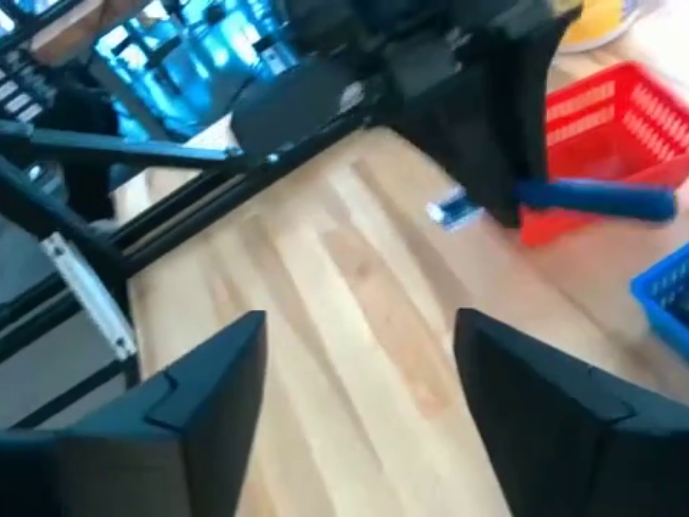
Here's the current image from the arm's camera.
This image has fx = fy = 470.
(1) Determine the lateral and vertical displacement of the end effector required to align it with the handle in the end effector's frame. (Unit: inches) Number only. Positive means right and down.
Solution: [3.6, -0.5]
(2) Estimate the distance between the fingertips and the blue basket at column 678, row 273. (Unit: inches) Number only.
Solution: 11.1
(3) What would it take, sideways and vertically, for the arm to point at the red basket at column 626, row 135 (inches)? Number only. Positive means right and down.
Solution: [9.8, -0.5]
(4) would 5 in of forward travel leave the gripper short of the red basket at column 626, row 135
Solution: Yep
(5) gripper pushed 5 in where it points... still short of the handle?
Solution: Nope
